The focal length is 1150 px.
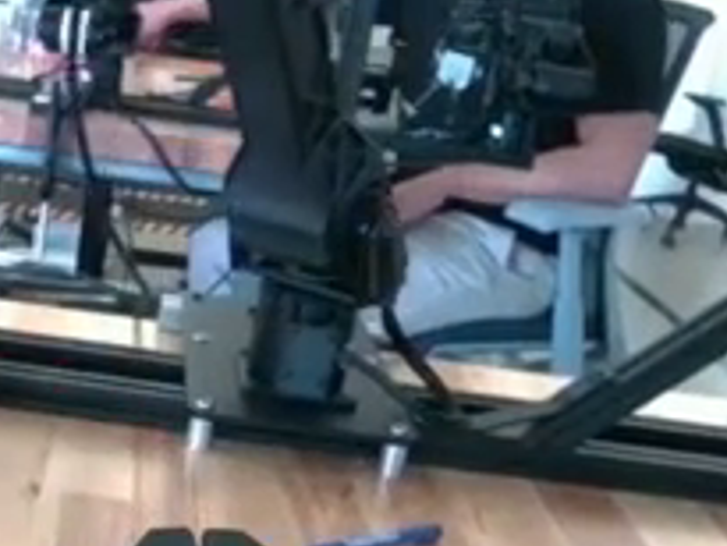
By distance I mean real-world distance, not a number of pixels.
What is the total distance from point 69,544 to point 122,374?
0.623 ft

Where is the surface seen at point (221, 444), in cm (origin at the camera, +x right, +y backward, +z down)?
(-7.8, -62.5, 9.4)

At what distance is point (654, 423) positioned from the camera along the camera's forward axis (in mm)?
737

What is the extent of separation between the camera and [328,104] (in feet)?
1.95

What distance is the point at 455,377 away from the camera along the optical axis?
0.75 m

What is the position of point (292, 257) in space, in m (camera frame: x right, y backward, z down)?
(-0.040, -0.624, -0.008)

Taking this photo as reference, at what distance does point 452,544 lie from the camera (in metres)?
0.57

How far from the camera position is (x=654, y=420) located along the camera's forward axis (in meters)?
0.75

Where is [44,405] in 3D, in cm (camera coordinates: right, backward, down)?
(-17.7, -61.9, 7.3)

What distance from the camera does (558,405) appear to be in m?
0.67

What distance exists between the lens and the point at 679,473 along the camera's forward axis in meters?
0.69

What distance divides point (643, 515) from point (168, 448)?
0.26 metres

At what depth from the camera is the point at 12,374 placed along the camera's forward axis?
2.027 feet

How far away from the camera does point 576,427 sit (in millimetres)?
676
